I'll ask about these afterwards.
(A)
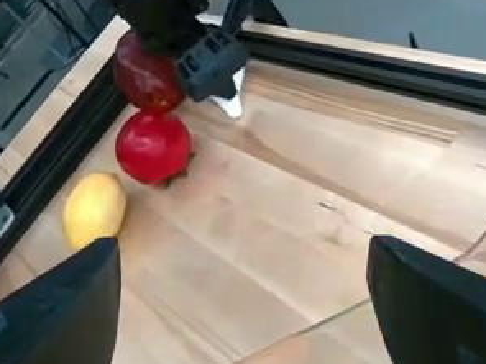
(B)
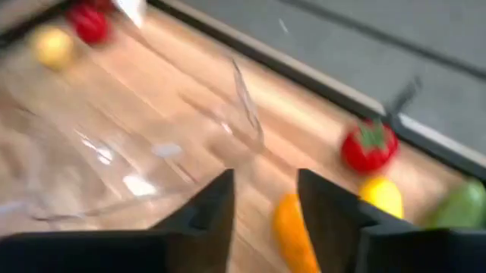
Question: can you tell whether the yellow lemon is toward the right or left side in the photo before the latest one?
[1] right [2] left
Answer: [2] left

